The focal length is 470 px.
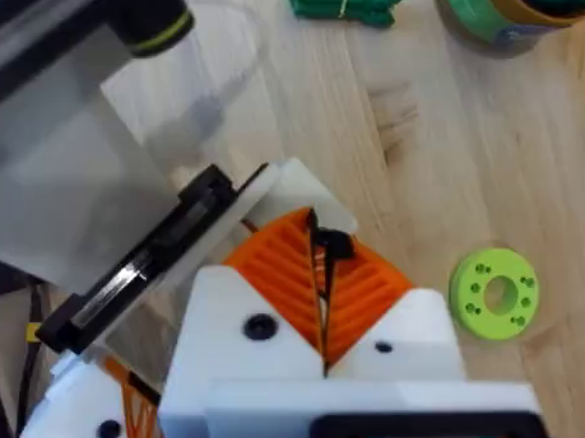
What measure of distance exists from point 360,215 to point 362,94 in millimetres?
112

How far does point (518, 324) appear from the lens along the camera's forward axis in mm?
445

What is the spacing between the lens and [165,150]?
15.54 inches

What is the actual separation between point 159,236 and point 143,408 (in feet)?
0.285

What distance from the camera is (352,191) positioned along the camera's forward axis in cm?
42.7

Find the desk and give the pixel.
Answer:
[514, 153]

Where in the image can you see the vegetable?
(346, 3)

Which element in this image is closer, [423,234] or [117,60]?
[117,60]

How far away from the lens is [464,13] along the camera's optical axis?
0.403 meters

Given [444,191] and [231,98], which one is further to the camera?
[444,191]

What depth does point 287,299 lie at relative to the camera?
144mm

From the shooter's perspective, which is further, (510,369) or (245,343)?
(510,369)

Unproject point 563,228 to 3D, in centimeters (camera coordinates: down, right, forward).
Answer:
(1.0, 28.3, 47.2)

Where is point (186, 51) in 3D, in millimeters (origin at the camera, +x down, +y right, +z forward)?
(-142, -89, 396)

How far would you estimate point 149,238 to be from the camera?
203 mm

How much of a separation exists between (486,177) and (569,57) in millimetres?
161

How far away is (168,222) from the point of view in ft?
0.673

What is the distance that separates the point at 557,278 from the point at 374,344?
0.426m

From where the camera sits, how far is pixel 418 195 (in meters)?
0.440
